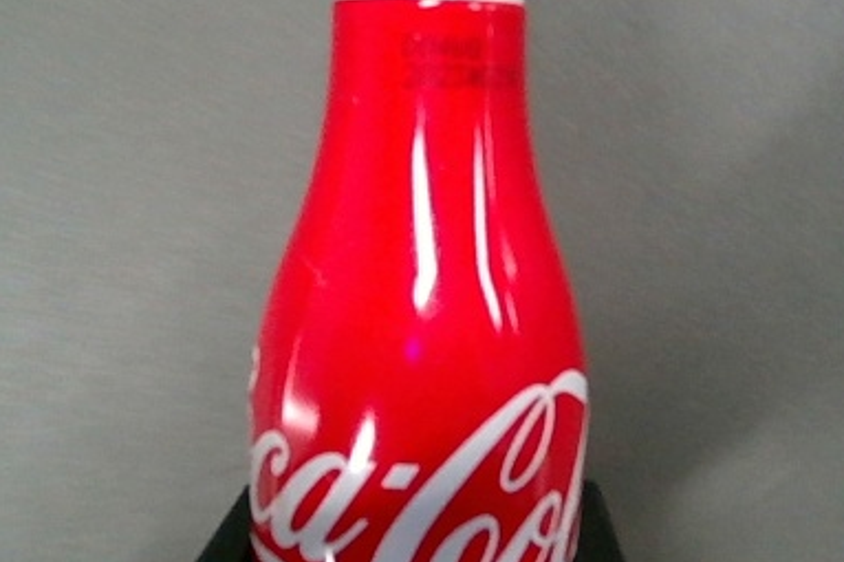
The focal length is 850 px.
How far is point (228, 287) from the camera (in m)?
0.173
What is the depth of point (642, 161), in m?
0.167
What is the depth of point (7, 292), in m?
0.174
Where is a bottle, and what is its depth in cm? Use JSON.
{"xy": [417, 395], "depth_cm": 9.8}
